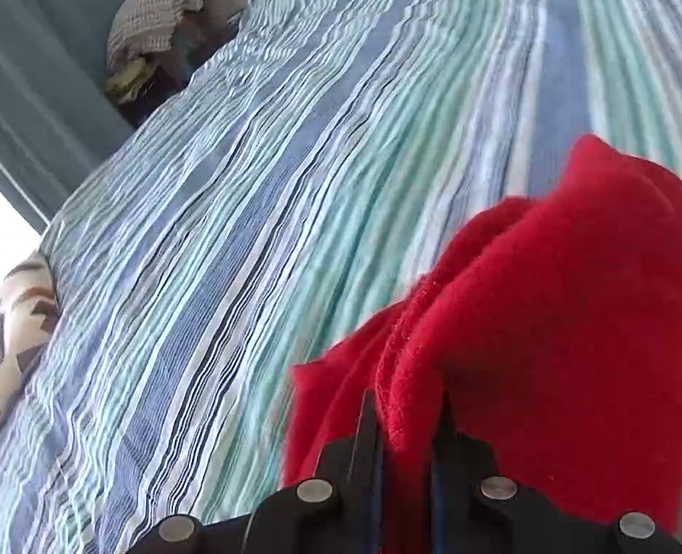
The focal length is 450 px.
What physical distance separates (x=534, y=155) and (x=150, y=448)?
16.00 inches

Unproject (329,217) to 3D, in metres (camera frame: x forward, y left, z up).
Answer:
(0.409, 0.011, 0.054)

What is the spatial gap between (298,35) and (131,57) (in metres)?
1.306

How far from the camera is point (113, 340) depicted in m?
0.485

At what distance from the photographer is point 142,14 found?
1.627 m

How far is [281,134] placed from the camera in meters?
0.601

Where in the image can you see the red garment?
(563, 312)

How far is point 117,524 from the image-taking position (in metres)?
0.314

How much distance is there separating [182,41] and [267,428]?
6.829 feet

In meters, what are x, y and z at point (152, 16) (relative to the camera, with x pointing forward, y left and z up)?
(1.630, 0.884, 1.152)

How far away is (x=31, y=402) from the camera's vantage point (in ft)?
1.746

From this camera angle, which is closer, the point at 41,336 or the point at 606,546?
the point at 606,546

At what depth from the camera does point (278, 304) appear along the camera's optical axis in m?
0.372

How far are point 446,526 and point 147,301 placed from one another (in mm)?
494

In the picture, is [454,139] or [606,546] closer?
[606,546]

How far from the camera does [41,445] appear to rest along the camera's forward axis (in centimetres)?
46.0

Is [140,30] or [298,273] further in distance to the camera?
[140,30]

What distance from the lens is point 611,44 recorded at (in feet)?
1.243
